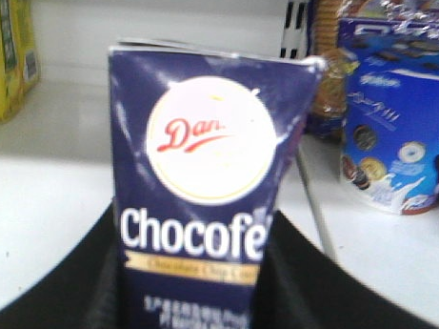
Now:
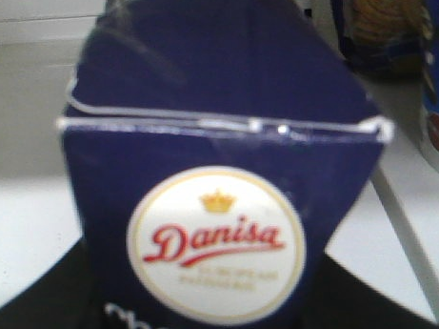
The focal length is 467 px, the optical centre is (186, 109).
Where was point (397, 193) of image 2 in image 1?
[319, 199]
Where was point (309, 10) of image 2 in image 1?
hidden
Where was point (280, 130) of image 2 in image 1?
moved
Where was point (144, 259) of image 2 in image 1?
moved
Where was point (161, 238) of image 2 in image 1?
moved
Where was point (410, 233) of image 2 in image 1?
[321, 218]
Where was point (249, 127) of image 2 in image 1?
moved
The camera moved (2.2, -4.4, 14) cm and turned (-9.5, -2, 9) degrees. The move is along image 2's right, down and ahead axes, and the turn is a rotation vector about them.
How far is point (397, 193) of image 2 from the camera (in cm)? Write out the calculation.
In image 1: (319, 199)
Lens distortion: small
Without the rotation = (319, 199) rotated by (9.5, 2, -9) degrees = (341, 98)
Shift in y = 98 − 193 = -95 px
Pixels from centre = 98 − 109 = -11 px
Depth = (focal length × move down − pixels from centre × move ahead) / shift = (467 × (-4.4) − (-11) × 14) / (-95) = (-2054.8 − (-154)) / (-95) = -1900.8 / (-95) = 20.0 cm
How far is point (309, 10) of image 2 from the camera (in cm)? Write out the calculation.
In image 1: hidden, so can't triangulate
Depth ≈ 36.4 cm
